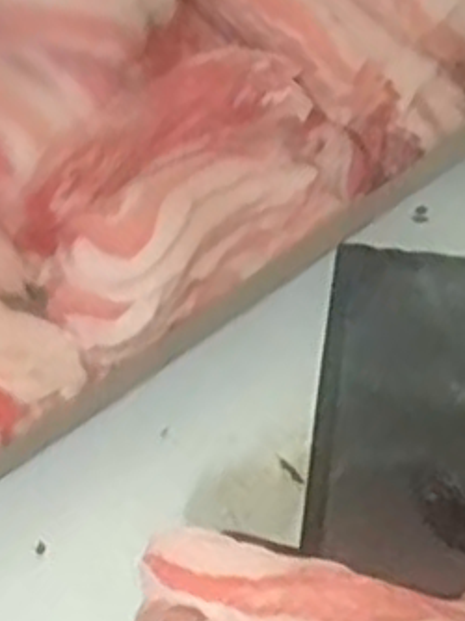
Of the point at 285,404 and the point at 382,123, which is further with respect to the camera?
the point at 382,123

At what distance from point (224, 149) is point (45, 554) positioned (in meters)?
0.243

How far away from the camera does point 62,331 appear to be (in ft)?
1.953

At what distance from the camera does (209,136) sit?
0.635 m

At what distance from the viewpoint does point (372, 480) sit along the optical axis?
1.864ft

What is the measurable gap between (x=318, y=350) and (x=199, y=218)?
9.8 centimetres

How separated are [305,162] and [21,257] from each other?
0.570ft

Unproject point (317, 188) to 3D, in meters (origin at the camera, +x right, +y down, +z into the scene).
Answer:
(0.048, -0.069, 0.662)

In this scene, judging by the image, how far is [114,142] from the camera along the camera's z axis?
0.619 meters

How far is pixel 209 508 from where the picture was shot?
0.565m

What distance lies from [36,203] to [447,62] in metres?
0.259

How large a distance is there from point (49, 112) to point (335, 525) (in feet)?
0.920

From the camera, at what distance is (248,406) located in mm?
603

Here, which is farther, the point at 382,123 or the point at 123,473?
the point at 382,123

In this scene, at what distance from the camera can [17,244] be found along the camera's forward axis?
2.066ft

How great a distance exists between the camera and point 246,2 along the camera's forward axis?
0.677 m

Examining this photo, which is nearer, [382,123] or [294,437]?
[294,437]

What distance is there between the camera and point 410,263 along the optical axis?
0.647m

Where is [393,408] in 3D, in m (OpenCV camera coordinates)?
(0.082, 0.051, 0.592)

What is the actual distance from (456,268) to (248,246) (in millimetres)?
117

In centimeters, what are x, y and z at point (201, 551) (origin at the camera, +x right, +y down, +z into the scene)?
(-1.2, 9.8, 45.6)
